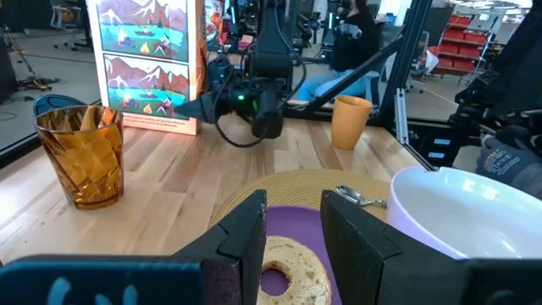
* **tool tip to the bagel along axis:** 12.9 cm
* **the bagel height off gripper centerline, wrist view:** 13.8 cm down
